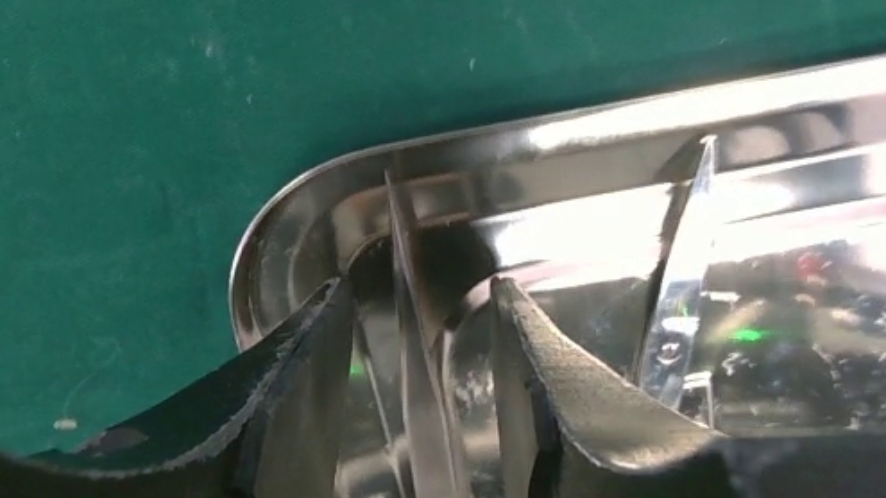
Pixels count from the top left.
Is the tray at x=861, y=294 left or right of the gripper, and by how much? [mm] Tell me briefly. 99 mm right, approximately.
